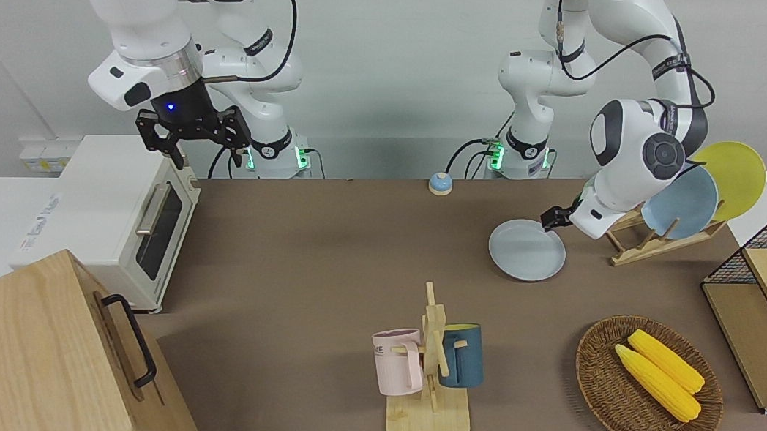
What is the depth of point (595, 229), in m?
0.803
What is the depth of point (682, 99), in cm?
75.0
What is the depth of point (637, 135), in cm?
69.8
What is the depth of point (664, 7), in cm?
75.2
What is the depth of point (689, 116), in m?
0.732
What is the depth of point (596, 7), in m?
0.776
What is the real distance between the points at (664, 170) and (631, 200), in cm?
8.2
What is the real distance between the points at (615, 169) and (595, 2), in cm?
30.2
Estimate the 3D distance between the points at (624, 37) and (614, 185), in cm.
27.6
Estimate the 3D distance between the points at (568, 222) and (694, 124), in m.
0.279
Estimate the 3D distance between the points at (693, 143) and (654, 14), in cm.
22.5
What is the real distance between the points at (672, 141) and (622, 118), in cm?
8.7
